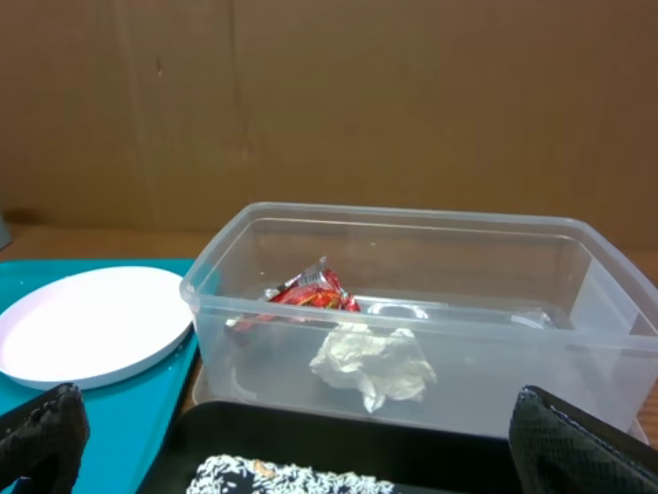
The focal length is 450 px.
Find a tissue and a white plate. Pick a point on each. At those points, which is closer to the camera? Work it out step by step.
Tissue: at (369, 362), depth: about 29.6 cm
White plate: at (100, 323), depth: about 43.3 cm
Comparison: 29.6 < 43.3
Closer to the camera: tissue
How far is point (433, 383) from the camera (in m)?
0.294
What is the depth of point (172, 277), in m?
0.488
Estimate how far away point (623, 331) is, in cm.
30.0
